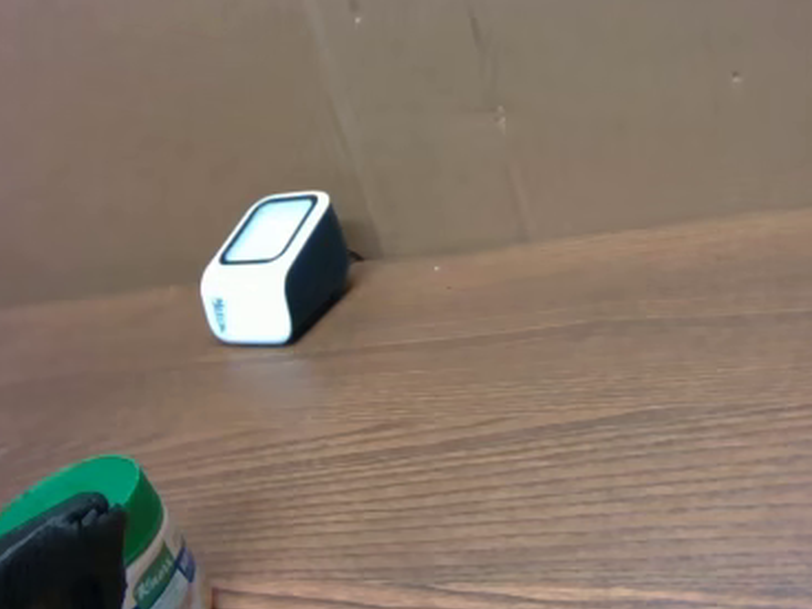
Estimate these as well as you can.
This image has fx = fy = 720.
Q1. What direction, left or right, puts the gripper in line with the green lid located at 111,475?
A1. Left

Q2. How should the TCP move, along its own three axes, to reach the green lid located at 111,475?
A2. Left 17.2 cm, then down 14.1 cm, then forward 17.4 cm

